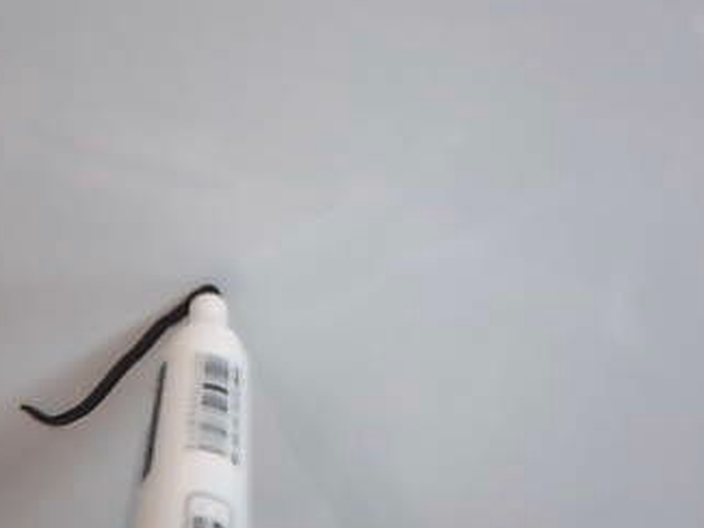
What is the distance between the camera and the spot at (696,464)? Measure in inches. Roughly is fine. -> 7 in
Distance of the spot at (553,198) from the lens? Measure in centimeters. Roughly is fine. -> 17 cm
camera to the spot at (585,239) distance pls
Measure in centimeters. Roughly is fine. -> 17 cm
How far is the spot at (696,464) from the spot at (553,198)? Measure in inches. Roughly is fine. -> 2 in
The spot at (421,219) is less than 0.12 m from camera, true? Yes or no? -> No
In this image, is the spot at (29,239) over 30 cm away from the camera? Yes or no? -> No
